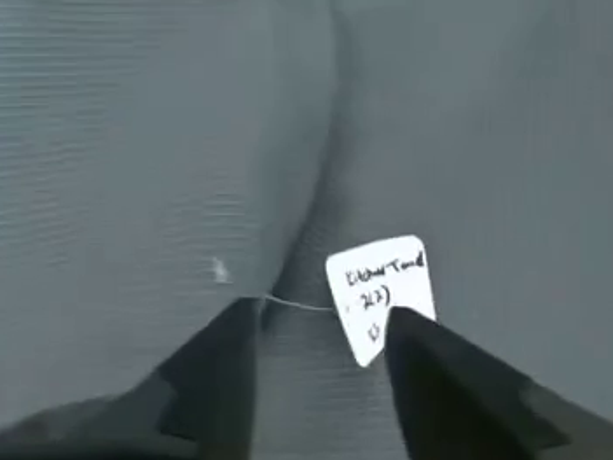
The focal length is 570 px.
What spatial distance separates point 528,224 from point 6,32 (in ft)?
0.707

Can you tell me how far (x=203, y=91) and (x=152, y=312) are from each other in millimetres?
86

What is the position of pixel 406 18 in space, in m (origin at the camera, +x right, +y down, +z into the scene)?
(0.040, -0.086, 0.230)

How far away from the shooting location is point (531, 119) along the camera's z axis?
0.226m

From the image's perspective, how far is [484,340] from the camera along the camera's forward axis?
0.208 meters

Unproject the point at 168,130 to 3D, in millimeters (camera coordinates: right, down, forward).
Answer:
(-53, -38, 212)

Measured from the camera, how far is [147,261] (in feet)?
0.656

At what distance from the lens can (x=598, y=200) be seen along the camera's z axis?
0.729 feet

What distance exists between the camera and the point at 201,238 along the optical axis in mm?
205

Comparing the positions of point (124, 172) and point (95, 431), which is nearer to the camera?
point (95, 431)

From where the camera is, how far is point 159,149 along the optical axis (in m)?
0.210

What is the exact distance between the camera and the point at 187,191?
20.8 cm

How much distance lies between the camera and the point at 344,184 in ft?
0.703

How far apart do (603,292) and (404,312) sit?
0.145m

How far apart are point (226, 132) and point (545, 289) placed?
13.3 centimetres

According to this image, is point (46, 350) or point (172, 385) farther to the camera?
point (46, 350)

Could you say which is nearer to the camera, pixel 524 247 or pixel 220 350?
pixel 220 350

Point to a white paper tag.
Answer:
(383,299)
